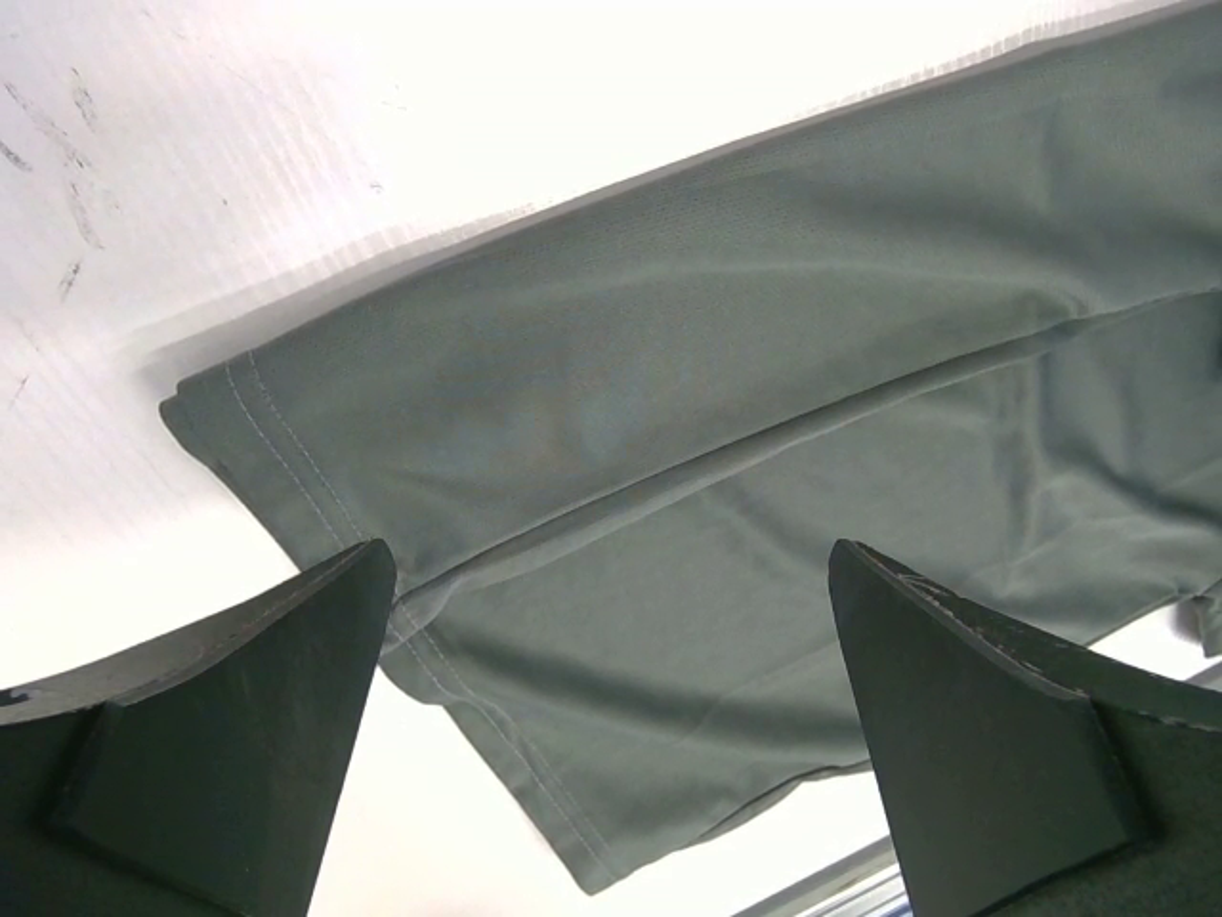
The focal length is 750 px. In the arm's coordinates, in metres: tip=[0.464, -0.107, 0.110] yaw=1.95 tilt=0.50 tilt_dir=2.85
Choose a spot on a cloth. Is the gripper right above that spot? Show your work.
Cloth: at (913, 323)
Where the gripper would land: (512, 388)
Offset right in the picture: about 0.142 m
Offset up in the picture: about 0.006 m
Picture right, in the arm's axes = (cos(yaw), sin(yaw)) = (cos(1.95), sin(1.95)) = (-0.370, 0.929)
Picture up, in the arm's axes = (-sin(yaw), cos(yaw)) = (-0.929, -0.370)
Move = offset right * picture right + offset up * picture up = 0.142 * (-0.370, 0.929) + 0.006 * (-0.929, -0.370) = (-0.058, 0.130) m
New position = tip + move = (0.464, -0.107) + (-0.058, 0.130) = (0.406, 0.023) m
Length of the move = sqrt((-0.058)^2 + 0.130^2) = 0.142 m
Lined up (within 0.02 m)? 0.142 >= 0.02, so no
